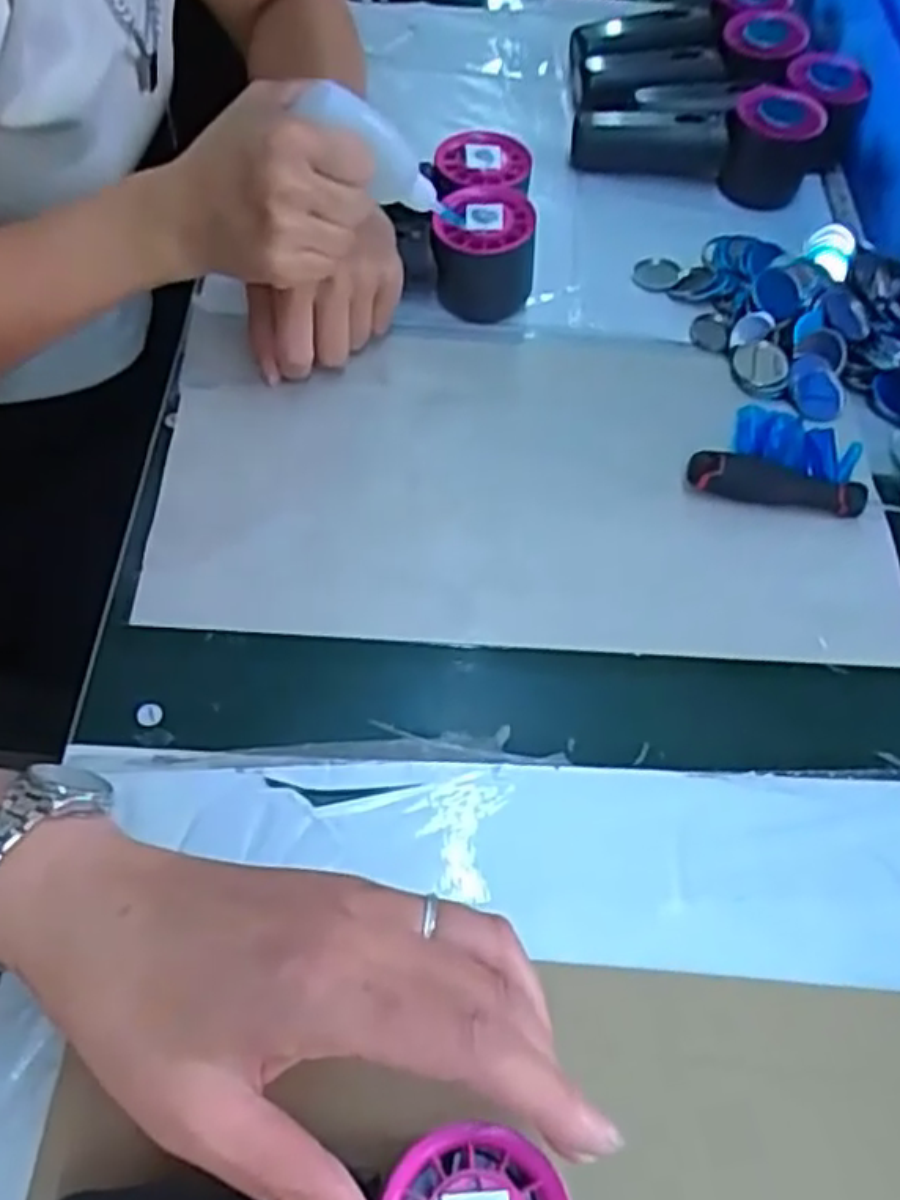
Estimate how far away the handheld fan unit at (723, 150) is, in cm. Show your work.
Opposite edges: (577, 112), (820, 170)
Physical size ≈ 16.5 cm
Size in the image = √((820 − 577)² + (170 − 112)²) = 250 px
Focal length ≈ 950 px
Depth = focal length × physical size / size in the image = 950 × 16.5 / 250 = 62.7 cm
